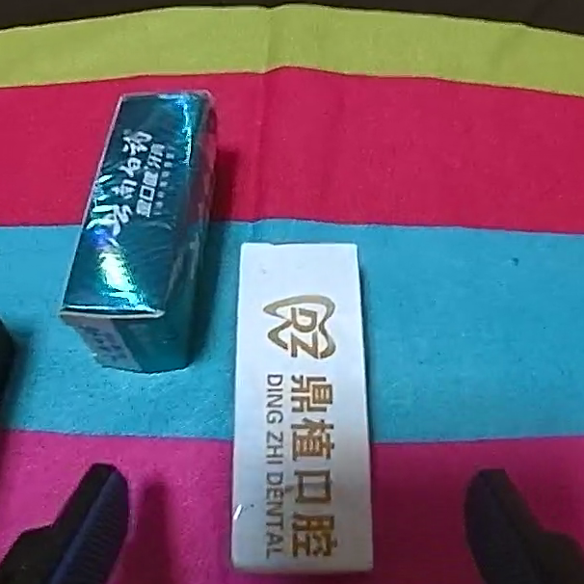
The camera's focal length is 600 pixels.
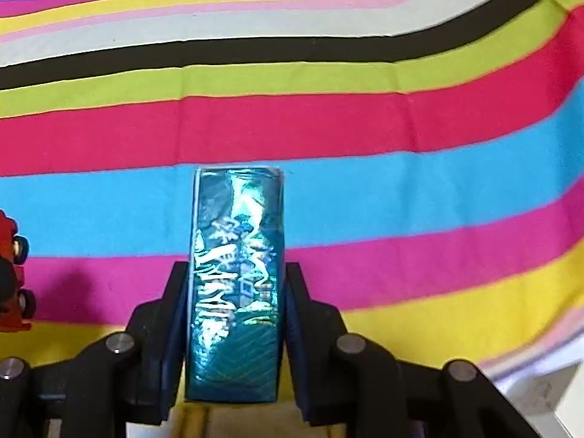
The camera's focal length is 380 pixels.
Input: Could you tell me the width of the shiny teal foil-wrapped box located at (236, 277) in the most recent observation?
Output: 1.0 in
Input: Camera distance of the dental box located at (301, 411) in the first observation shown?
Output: 5.1 in
